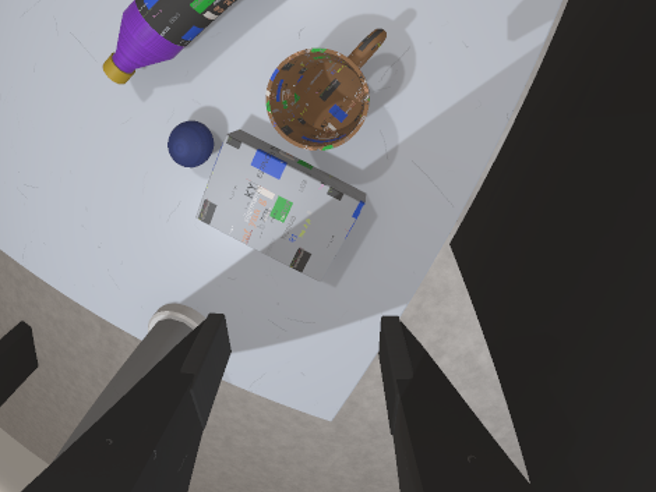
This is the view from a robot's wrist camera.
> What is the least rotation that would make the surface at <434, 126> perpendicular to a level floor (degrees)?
90
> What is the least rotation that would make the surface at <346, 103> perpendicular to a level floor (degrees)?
90
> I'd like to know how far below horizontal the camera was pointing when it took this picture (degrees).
64
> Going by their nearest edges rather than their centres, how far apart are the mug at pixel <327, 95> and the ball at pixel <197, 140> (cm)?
7.3
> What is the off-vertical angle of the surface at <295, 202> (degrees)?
90
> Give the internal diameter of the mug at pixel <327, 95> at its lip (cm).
6.7
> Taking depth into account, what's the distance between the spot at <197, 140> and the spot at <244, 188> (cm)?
5.9
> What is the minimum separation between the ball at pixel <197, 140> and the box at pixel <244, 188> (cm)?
1.1
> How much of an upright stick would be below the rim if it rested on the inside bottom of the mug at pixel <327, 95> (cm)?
6.7
